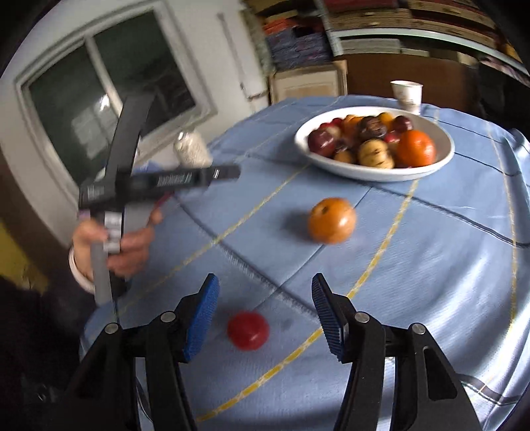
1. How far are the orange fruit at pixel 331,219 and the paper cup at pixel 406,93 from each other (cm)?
39 cm
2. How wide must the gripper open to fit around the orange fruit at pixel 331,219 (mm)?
44 mm
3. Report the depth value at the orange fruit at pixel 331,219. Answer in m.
0.17 m
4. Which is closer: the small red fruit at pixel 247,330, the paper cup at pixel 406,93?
The small red fruit
